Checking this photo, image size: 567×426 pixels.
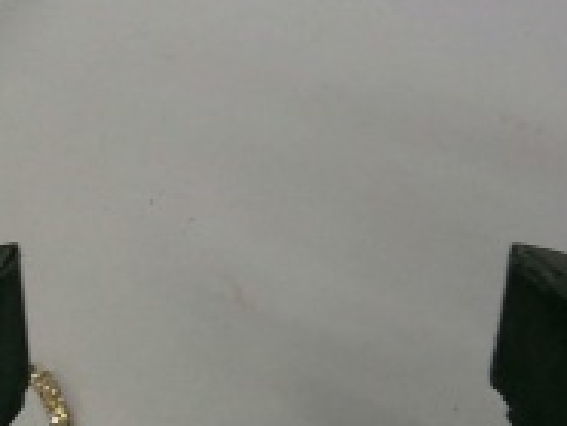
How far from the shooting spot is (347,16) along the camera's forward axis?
0.221 metres

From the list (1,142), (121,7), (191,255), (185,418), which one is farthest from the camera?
(121,7)

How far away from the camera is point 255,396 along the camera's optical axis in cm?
15.1

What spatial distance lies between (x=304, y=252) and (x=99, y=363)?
0.058 meters

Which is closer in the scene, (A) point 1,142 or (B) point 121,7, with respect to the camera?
(A) point 1,142

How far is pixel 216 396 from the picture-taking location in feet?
0.496

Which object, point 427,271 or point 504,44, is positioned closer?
point 427,271

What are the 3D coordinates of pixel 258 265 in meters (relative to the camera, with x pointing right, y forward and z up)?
(-0.007, 0.170, -0.013)

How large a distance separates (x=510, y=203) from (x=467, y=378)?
0.161 feet

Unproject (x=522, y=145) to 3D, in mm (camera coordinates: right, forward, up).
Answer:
(62, 186, 18)

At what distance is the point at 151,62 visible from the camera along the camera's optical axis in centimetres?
21.7

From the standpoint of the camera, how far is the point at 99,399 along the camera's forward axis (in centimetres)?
15.2

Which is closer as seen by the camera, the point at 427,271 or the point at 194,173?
the point at 427,271

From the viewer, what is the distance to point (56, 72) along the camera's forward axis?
21.8cm

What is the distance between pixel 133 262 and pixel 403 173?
7.6 centimetres

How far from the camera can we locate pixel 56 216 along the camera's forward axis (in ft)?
0.602

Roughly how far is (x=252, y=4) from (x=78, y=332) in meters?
0.127

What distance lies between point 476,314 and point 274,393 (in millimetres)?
50

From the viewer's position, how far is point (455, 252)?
169mm

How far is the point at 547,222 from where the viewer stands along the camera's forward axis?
17.2 cm

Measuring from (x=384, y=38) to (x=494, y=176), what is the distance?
6.0cm

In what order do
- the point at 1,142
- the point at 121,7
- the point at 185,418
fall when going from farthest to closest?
the point at 121,7 → the point at 1,142 → the point at 185,418

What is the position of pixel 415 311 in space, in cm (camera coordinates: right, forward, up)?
(3.0, 16.1, -2.3)
